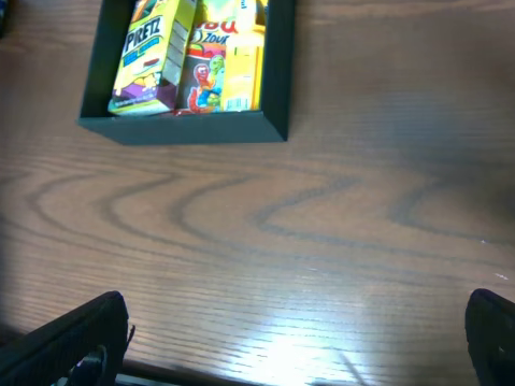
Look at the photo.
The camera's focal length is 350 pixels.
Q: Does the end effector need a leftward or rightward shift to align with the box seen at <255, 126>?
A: Left!
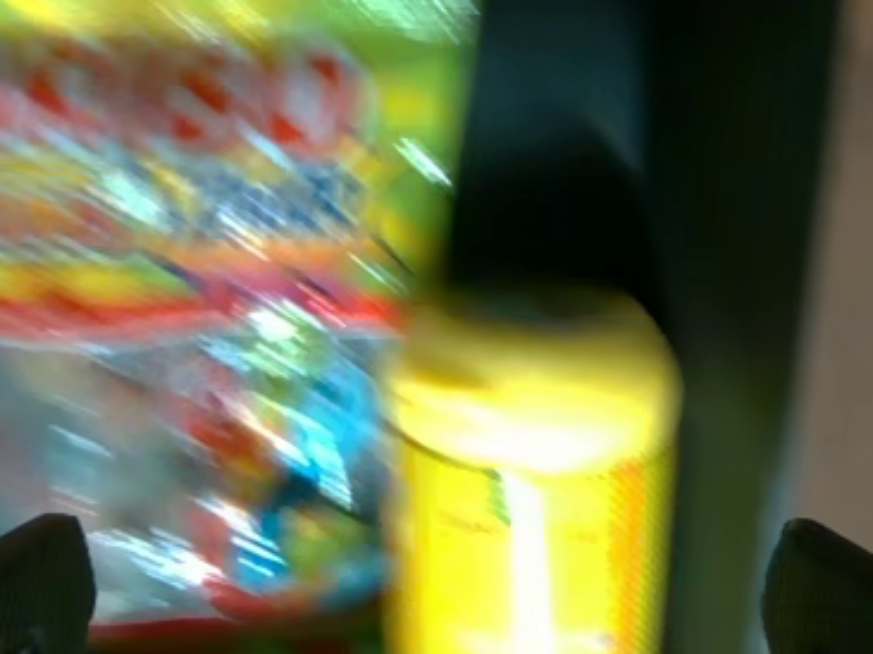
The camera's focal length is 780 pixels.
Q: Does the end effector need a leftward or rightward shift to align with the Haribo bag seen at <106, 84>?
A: Left!
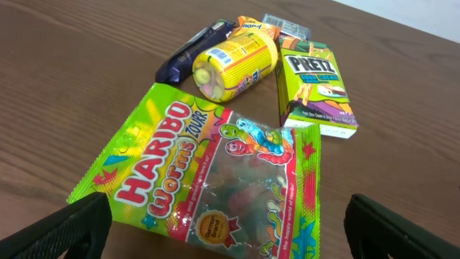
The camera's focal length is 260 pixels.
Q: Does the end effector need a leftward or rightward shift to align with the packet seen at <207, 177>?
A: Left!
